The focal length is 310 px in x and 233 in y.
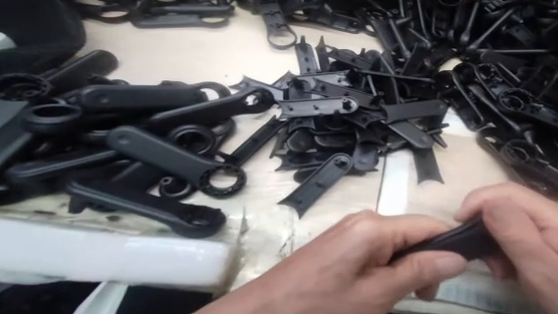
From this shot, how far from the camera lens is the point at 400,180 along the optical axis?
0.842 ft

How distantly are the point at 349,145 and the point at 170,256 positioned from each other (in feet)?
0.494

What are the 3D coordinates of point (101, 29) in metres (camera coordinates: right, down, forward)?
(-0.177, -0.179, 0.381)

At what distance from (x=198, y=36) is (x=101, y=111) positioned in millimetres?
185

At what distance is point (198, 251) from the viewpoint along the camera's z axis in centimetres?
22.1

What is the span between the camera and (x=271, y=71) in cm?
33.7

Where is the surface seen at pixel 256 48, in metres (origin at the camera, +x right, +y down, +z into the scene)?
(-0.024, -0.165, 0.367)

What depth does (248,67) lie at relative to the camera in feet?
1.132

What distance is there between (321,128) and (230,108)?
0.253 ft

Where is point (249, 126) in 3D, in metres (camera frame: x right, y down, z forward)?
(-0.023, -0.038, 0.303)

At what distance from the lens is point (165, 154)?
0.245 metres

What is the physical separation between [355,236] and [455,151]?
17.2 centimetres

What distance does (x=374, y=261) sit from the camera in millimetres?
165

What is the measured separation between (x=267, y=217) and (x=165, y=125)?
0.116 meters

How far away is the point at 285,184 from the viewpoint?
26.6 cm

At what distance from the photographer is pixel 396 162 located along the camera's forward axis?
0.872 ft

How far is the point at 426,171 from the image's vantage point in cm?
25.5
